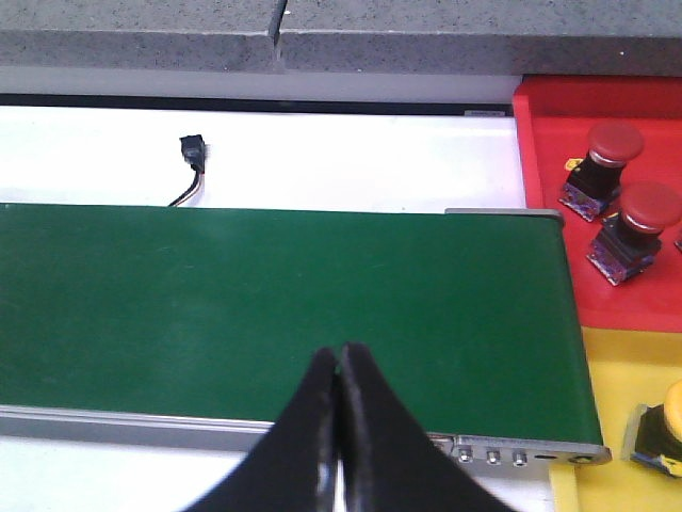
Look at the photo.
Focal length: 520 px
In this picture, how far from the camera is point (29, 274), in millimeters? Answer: It's 354 mm away.
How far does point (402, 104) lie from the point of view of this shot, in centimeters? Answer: The depth is 52.1 cm.
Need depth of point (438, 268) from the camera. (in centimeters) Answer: It's roughly 33.8 cm from the lens.
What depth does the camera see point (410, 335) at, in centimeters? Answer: Roughly 31.3 cm from the viewpoint.
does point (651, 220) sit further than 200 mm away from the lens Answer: Yes.
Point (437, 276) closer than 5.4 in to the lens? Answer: No.
